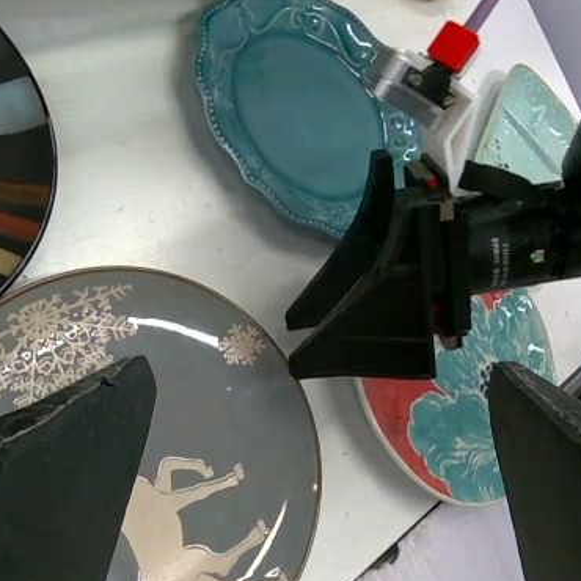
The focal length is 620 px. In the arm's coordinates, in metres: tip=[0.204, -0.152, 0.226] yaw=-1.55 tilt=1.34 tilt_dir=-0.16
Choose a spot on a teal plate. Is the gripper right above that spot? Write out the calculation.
Teal plate: pixel (294, 113)
Going straight down, the gripper lands at: (75, 464)
Offset right in the picture ≈ 0.108 m
Offset up in the picture ≈ 0.259 m
Picture right, in the arm's axes = (cos(yaw), sin(yaw)) = (cos(-1.55), sin(-1.55)) = (0.021, -1.000)
Picture up, in the arm's axes = (-sin(yaw), cos(yaw)) = (1.000, 0.021)
Move = offset right × picture right + offset up × picture up = 0.108 × (0.021, -1.000) + 0.259 × (1.000, 0.021) = (0.261, -0.103) m
Goal = tip + move = (0.204, -0.152) + (0.261, -0.103) = (0.465, -0.255) m
Distance to move = √(0.261² + (-0.103)²) = 0.281 m
Lined up (within 0.02 m)? 0.281 ≥ 0.02, so no
